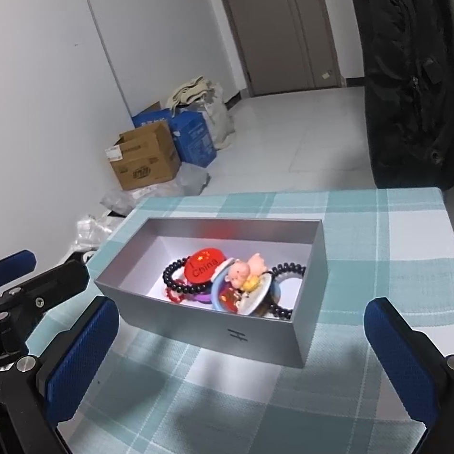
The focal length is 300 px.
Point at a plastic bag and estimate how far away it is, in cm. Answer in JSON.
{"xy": [191, 177], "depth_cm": 127.6}
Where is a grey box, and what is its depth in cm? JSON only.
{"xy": [130, 279], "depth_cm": 27.3}
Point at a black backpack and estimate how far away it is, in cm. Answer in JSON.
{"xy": [404, 17], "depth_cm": 28.9}
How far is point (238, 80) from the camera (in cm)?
247.2
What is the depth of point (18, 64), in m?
0.77
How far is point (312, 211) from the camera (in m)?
0.34
